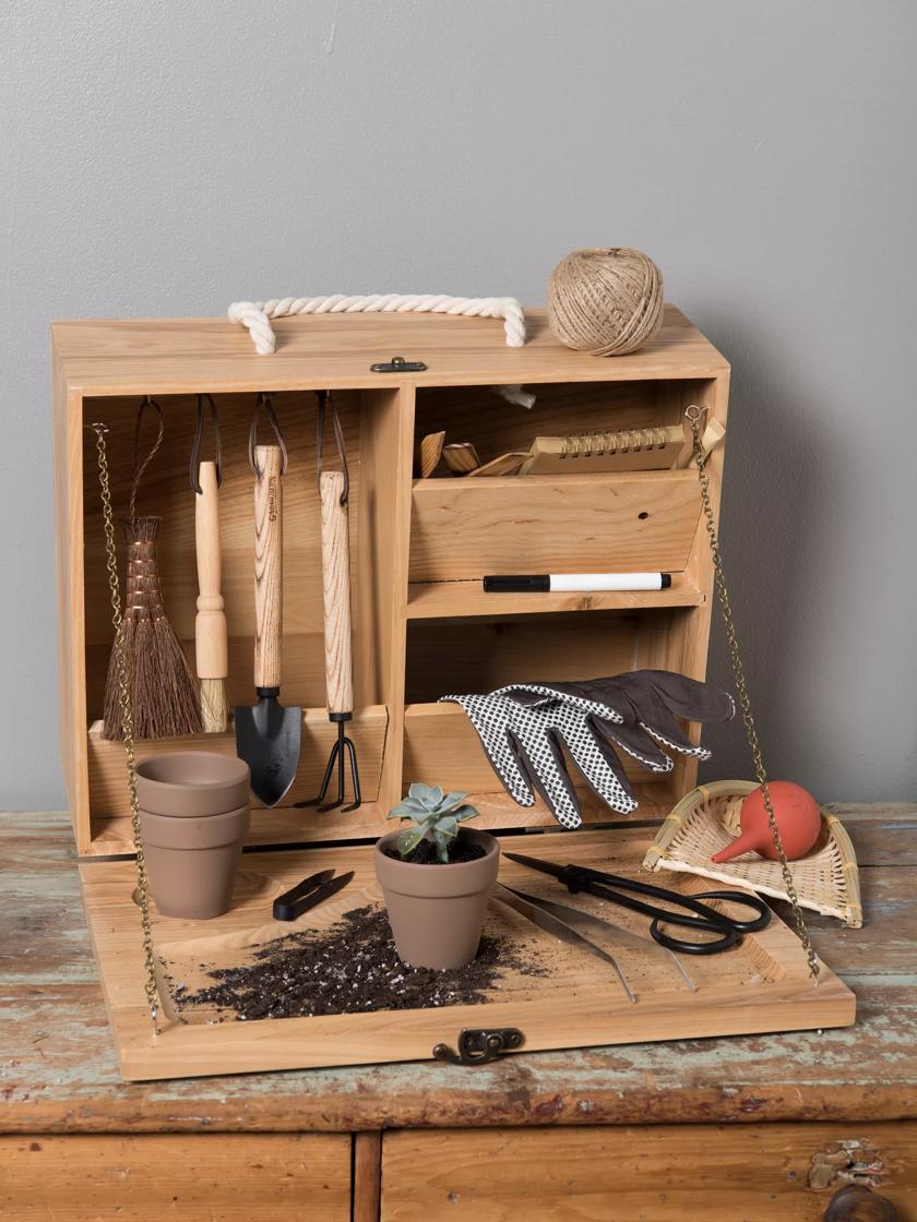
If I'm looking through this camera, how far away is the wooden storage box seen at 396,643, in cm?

149

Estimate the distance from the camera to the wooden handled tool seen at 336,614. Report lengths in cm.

150

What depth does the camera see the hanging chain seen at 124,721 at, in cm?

142

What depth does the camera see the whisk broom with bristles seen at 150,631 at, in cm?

147

